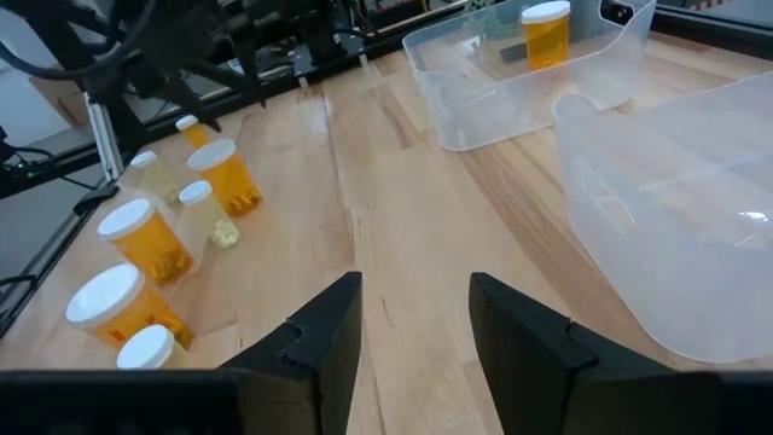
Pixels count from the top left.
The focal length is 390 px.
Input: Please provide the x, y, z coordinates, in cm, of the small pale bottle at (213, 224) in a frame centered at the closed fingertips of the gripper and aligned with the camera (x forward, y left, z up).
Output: [23.5, 16.1, 1.5]
